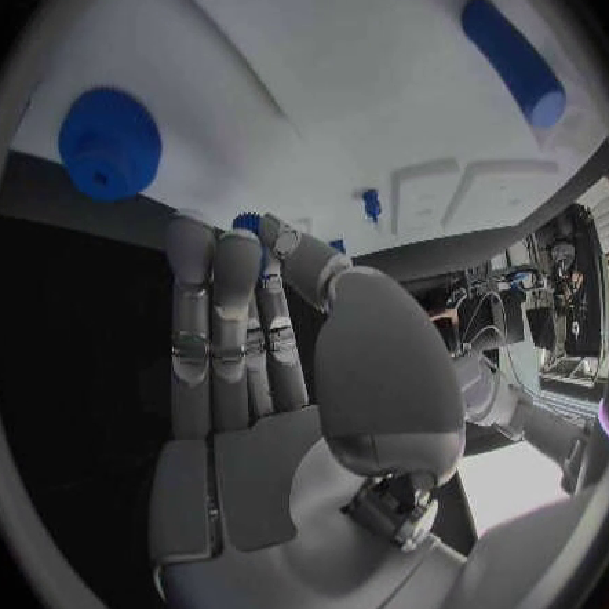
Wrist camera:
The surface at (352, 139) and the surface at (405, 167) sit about 0.050 meters from each other.
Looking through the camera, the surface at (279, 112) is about 0.071 meters away.
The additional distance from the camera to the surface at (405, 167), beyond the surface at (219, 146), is 0.026 meters.
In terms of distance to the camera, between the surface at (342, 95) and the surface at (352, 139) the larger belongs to the surface at (352, 139).
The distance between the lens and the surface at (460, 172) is 0.103 meters.
